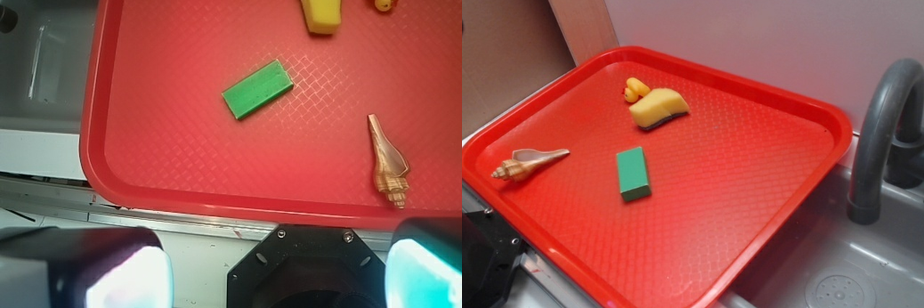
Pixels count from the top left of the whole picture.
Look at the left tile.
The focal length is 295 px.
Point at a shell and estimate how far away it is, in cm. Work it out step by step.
Location: (387, 161)
Opposite edges: (375, 161), (404, 159)
Apparent span = √((404 − 375)² + (161 − 159)²) = 29 px
Physical span ≈ 2.6 cm
Distance = focal length × physical span / apparent span = 295 × 2.6 / 29 = 26.4 cm
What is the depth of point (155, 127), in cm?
28.9
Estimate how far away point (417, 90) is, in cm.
28.8
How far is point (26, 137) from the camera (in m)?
0.311
